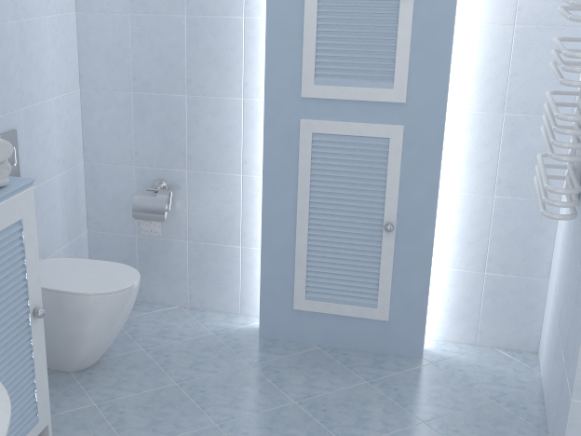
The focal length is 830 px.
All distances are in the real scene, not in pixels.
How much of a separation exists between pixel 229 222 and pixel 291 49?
2.84 feet

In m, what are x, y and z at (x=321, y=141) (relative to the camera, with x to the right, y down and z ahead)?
(0.12, -0.30, 3.28)

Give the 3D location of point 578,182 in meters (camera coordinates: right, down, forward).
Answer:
(0.89, -0.11, 2.63)

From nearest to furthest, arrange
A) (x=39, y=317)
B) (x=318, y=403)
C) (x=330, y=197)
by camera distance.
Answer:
(x=39, y=317) < (x=318, y=403) < (x=330, y=197)

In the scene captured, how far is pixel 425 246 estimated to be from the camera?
332cm

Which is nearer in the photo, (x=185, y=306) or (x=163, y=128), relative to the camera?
(x=163, y=128)

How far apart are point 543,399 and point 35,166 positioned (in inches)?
86.4

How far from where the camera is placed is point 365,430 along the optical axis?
291cm

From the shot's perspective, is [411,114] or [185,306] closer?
[411,114]

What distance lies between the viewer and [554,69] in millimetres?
2711

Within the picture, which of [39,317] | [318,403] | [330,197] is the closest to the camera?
[39,317]

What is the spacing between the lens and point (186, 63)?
3.52 metres

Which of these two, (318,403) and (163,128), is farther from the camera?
(163,128)

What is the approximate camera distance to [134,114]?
11.9 feet

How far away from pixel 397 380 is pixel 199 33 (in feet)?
5.36

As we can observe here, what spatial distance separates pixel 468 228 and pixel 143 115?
4.83 ft

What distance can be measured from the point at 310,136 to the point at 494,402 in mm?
1233

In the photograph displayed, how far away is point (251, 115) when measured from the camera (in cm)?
352

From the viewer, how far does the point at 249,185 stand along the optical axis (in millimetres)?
3614

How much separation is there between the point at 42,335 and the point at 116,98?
52.8 inches

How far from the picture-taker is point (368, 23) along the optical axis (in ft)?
10.2

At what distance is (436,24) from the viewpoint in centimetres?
307

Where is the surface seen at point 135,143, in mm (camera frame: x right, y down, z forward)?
(-695, -336, 3674)
